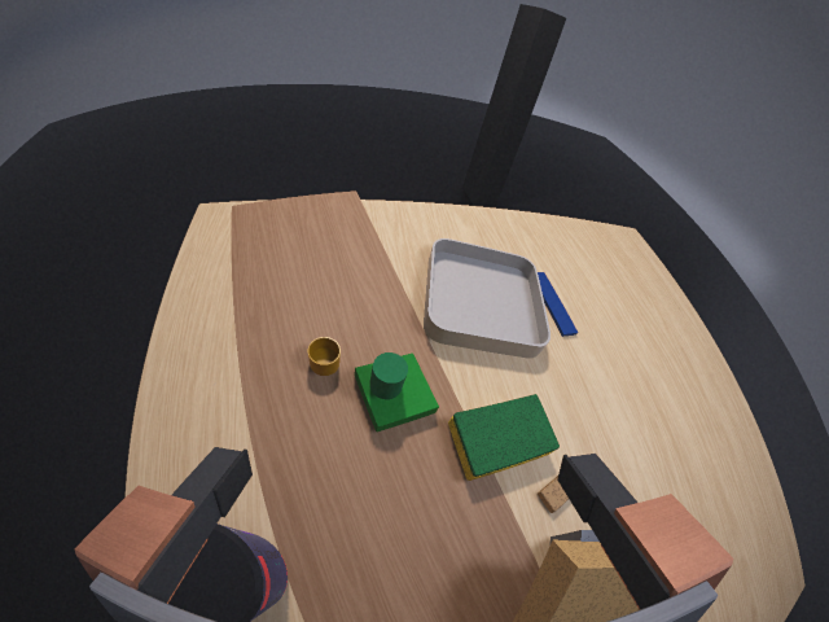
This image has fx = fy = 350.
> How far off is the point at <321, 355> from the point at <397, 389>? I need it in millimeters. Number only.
96
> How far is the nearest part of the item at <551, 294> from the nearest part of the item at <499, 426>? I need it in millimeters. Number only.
131
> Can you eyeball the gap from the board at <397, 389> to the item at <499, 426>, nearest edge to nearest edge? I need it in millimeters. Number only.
16
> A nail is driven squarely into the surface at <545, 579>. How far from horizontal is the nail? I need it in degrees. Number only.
0
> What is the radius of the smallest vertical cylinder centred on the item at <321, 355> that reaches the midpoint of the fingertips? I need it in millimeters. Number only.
175
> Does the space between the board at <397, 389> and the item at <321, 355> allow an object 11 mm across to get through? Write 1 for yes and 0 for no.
1
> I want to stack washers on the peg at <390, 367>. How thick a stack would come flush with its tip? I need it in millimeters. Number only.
36
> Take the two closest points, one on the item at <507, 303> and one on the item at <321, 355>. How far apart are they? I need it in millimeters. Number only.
109
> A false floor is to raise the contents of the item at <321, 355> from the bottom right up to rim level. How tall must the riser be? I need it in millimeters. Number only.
19
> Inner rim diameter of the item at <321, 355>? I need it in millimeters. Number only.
32
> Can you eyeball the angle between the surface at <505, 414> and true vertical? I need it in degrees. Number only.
90
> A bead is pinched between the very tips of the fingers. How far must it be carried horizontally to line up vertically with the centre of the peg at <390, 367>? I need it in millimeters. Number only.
140
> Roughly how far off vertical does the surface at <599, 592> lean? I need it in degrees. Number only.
57
